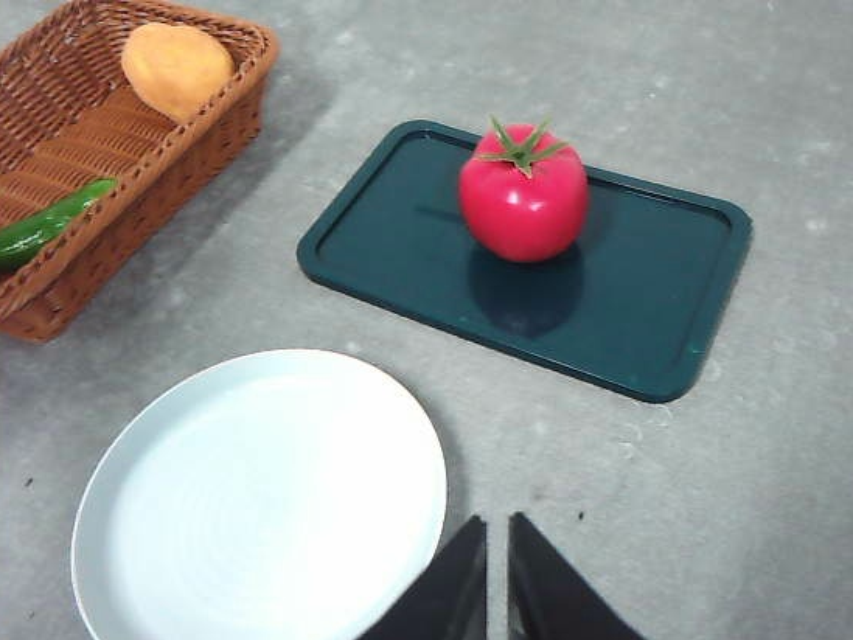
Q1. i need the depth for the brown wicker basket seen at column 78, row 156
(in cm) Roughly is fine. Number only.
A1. 53

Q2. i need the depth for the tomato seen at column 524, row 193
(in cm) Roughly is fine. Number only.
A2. 40

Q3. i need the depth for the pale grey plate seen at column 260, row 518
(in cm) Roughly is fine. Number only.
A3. 36

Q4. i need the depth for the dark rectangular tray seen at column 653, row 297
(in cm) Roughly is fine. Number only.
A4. 43

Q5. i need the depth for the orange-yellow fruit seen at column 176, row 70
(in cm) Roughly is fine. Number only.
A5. 48

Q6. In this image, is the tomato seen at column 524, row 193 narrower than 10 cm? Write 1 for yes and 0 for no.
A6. 1

